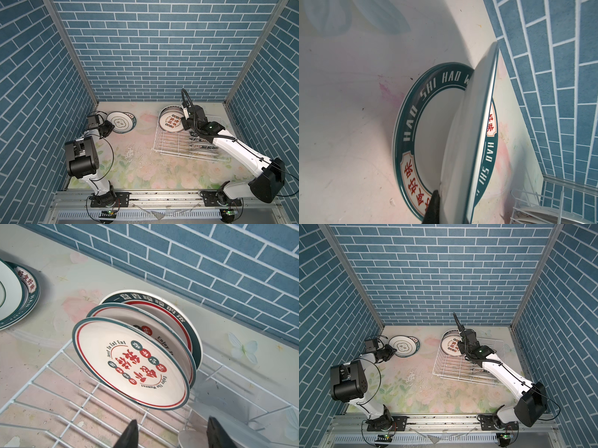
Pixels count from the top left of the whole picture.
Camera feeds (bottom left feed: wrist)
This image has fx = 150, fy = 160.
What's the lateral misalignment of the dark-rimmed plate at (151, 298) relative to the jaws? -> Best guess: 0.025m to the left.
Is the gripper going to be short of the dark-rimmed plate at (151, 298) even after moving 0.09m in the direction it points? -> Yes.
